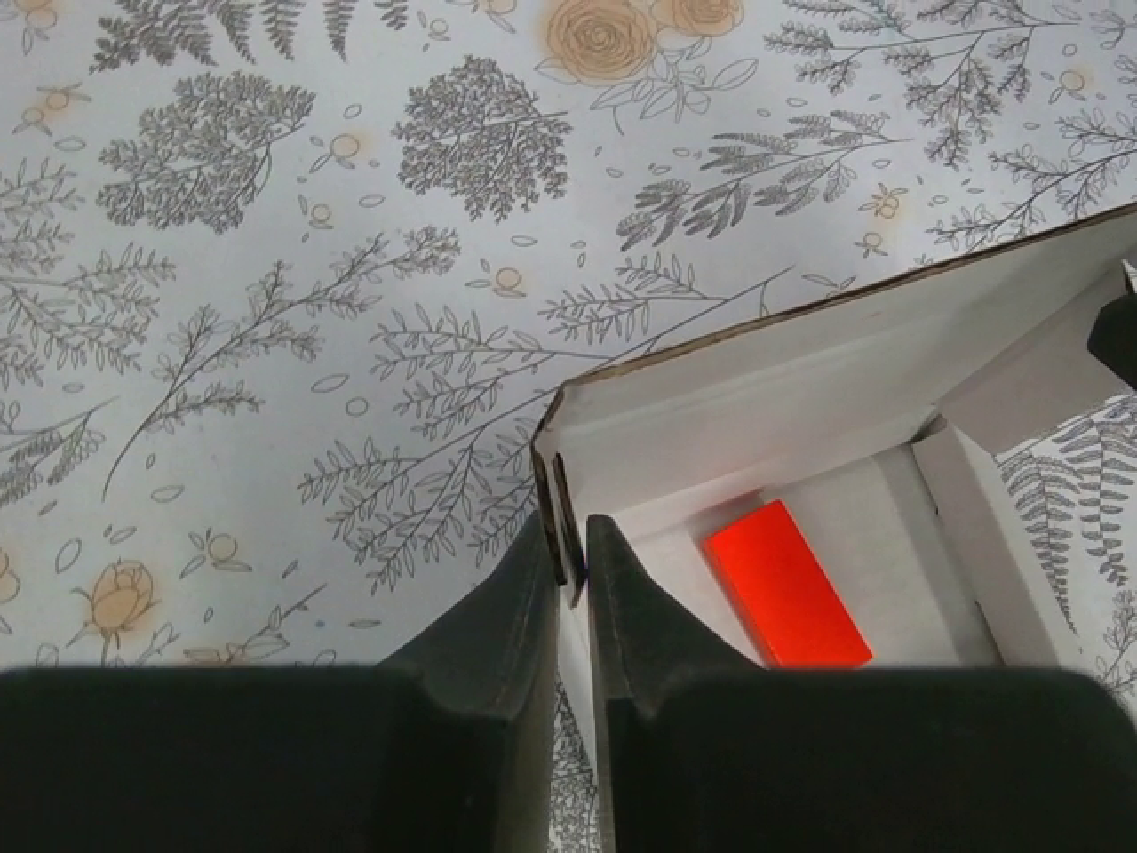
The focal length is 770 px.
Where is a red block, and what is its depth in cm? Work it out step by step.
Pixel: (777, 585)
Edges: (744, 624), (827, 576)
Apparent size = √((827 - 744)² + (624 - 576)²) = 96 px
Physical size ≈ 2.7 cm
Depth = focal length × physical size / apparent size = 770 × 2.7 / 96 = 21.7 cm
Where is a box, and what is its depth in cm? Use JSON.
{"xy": [844, 407], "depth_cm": 17.9}
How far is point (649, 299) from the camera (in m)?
0.25
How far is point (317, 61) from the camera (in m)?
0.26
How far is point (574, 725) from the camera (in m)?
0.21
